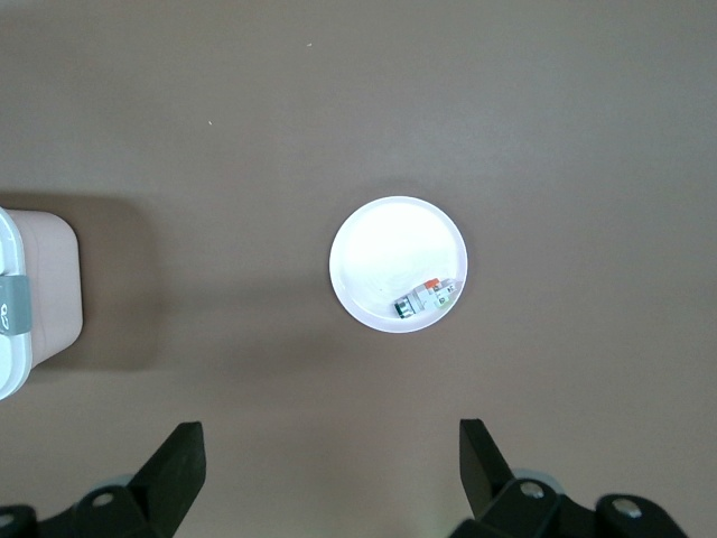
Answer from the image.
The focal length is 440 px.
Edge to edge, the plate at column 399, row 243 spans 17.9 cm.
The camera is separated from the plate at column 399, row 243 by 57.2 cm.
